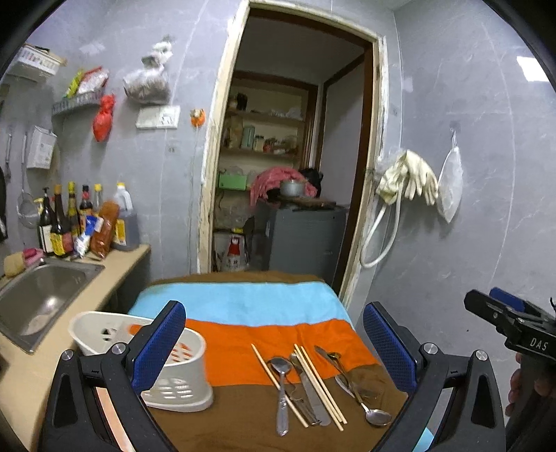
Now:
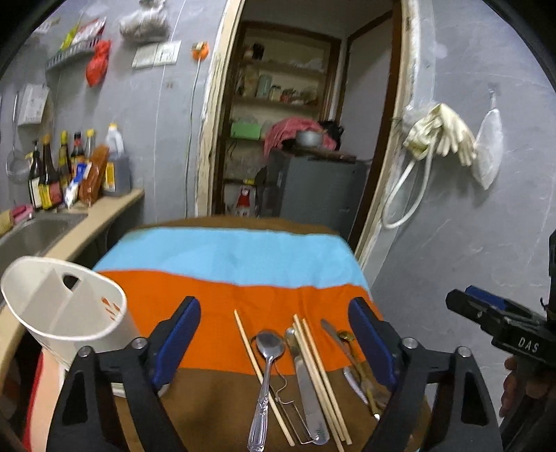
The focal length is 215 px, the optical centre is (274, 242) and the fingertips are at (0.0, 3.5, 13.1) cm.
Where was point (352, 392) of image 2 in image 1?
[342, 390]
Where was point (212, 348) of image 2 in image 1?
[240, 370]
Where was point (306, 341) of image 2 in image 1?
[306, 361]
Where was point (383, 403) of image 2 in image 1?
[369, 397]
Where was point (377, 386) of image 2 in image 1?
[361, 385]
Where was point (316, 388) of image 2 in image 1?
[316, 389]
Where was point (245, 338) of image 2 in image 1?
[262, 361]
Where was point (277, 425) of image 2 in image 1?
[293, 414]
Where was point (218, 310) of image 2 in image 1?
[239, 344]
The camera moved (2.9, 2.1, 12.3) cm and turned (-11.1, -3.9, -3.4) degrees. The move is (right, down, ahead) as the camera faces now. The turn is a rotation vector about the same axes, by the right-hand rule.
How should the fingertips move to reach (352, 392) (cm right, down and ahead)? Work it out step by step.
In image 1: (342, 390)
Lens distortion: too large to triangulate
Estimated depth ~ 19.4 cm
Right of the camera ~ 9.1 cm
Down from the camera ~ 17.6 cm
From the fingertips = (right, down, depth) - fingertips = (9.1, 17.6, 19.4) - (0.0, 3.5, 13.1) = (9.1, 14.1, 6.3) cm
Between the fingers? no
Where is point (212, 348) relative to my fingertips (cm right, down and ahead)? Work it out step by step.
In image 1: (240, 370)
Lens distortion: noticeable, but triangulation still works here
Without the rotation = (240, 370) rotated by (11.1, 3.9, 3.4) degrees = (252, 316)
Shift in x = 252 - 212 = 40 px
Pixels from centre = 252 - 274 = -22 px
Depth = (focal length * move right - pixels from centre * move ahead) / shift = (215 * 2.9 - (-22) * 12.3) / 40 = (623.5 - (-270.6)) / 40 = 894.1 / 40 = 22.4 cm
Right of the camera ~ -7.4 cm
Down from the camera ~ 12.5 cm
From the fingertips = (right, down, depth) - fingertips = (-7.4, 12.5, 22.4) - (0.0, 3.5, 13.1) = (-7.4, 9.0, 9.3) cm
Between the fingers? no
